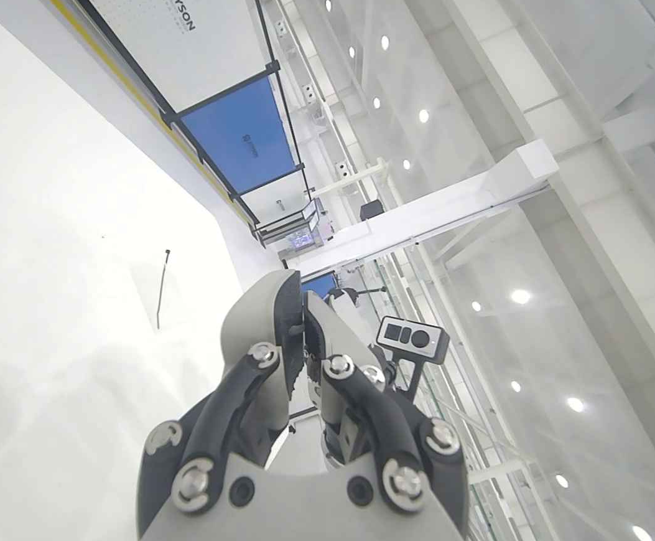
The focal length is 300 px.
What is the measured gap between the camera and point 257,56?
81.58 inches

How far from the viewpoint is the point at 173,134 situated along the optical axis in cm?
232.6

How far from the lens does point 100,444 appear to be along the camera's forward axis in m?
0.20

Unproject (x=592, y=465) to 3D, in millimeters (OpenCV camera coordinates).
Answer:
(3024, 2212, 3204)

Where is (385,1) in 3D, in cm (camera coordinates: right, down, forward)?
(75.7, -357.6, 408.4)

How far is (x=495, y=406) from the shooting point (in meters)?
4.48

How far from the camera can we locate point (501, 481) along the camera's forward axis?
14.486ft

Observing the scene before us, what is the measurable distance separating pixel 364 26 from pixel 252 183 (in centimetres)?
328.0

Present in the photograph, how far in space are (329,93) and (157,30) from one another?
14.210 ft

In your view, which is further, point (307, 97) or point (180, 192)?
point (307, 97)

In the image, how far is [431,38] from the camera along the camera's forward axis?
3675 mm

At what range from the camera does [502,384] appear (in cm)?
431.0

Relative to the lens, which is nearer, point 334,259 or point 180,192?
point 180,192

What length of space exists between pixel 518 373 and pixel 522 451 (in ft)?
4.34

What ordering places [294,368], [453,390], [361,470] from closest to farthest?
[361,470] → [294,368] → [453,390]

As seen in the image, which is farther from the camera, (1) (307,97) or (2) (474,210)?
(1) (307,97)

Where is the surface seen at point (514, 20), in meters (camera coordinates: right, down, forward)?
(1.708, -2.301, 2.885)

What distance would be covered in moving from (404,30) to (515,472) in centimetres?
641.8

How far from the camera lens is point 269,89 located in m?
2.30

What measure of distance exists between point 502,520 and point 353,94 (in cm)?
752.2

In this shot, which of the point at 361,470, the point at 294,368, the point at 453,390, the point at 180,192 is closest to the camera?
the point at 361,470

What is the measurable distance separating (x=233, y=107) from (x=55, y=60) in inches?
48.60

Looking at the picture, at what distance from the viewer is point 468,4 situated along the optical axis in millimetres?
3012
